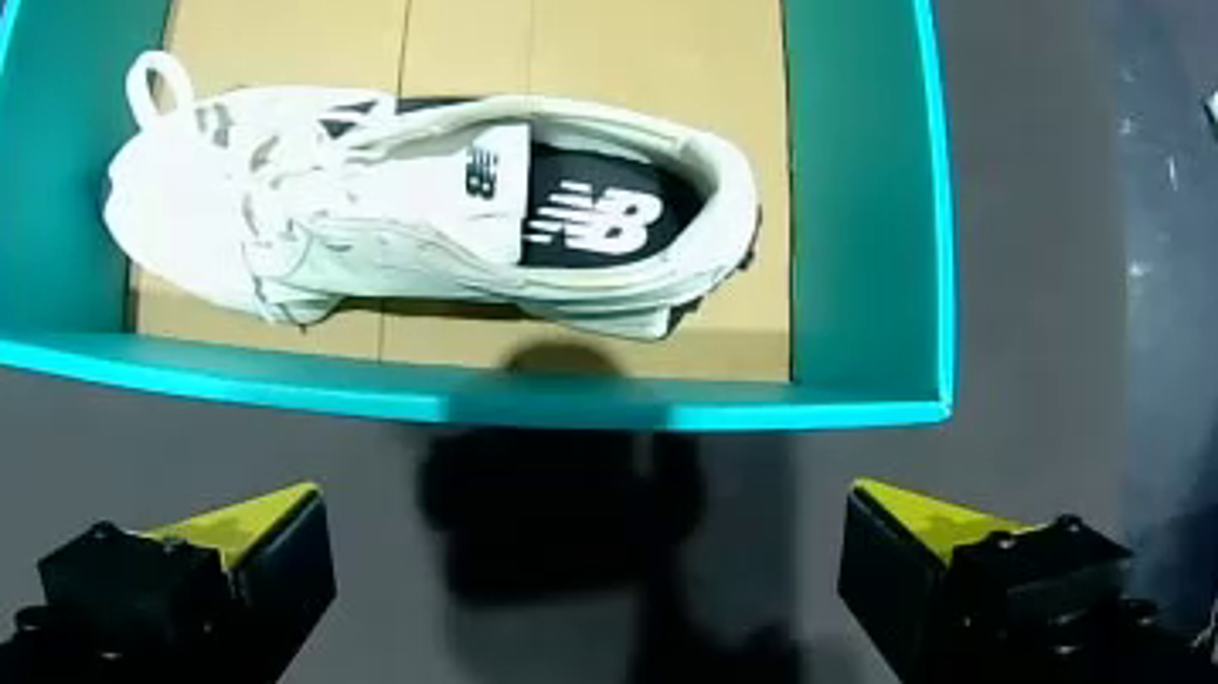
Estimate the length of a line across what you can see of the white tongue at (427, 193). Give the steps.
Real size ≈ 5.8 cm
Edge pixels: (369, 193), (525, 193)
Size in pixels = 525 − 369 = 156 px
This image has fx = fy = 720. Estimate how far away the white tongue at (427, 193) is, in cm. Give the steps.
Depth = focal length × real size ÷ size in pixels = 720 × 5.8 ÷ 156 = 26.8 cm
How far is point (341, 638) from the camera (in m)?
0.318
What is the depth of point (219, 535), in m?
0.084
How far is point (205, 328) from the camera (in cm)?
32.9
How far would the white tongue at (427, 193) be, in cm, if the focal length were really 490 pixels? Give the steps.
Depth = focal length × real size ÷ size in pixels = 490 × 5.8 ÷ 156 = 18.2 cm
